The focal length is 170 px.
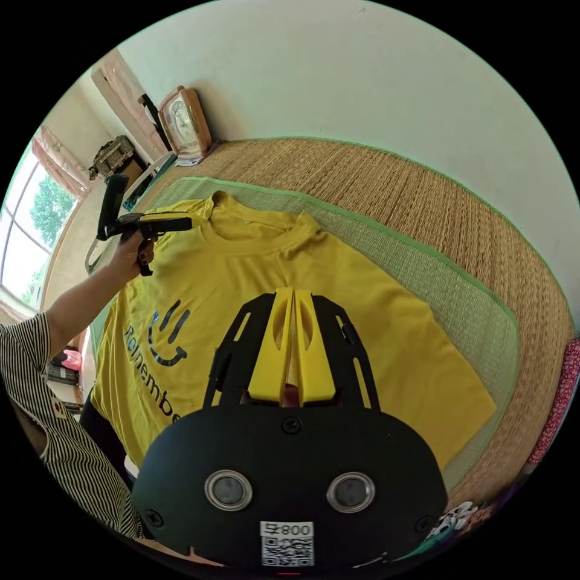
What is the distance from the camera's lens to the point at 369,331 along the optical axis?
202 millimetres

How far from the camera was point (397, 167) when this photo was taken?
28.2 centimetres

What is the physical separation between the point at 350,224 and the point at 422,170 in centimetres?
27.7

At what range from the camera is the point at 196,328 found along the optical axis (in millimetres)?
267

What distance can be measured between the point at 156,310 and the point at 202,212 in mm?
263

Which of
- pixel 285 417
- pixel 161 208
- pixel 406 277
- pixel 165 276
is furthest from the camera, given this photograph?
pixel 161 208

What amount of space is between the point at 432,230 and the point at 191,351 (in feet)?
1.551

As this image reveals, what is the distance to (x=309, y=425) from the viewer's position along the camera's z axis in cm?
4.5

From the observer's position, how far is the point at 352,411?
48 millimetres

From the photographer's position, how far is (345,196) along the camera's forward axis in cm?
28.8

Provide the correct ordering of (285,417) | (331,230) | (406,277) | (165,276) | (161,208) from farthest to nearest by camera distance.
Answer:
(161,208), (165,276), (331,230), (406,277), (285,417)

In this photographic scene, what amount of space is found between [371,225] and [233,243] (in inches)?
9.95

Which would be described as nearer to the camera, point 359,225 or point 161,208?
point 359,225

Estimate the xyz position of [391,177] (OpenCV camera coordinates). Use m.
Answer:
(0.217, -0.256, 0.277)

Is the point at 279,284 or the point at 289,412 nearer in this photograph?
the point at 289,412

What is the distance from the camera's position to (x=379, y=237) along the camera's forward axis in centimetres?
24.5

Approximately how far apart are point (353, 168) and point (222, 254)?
1.136 ft

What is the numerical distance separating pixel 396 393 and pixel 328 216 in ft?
0.961

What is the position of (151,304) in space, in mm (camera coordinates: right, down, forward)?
(-338, 22, 327)

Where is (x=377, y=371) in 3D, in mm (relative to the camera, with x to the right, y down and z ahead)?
(107, 93, 182)

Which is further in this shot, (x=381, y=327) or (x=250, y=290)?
(x=250, y=290)

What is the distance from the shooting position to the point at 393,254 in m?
0.231

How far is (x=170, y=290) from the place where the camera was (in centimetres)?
31.6
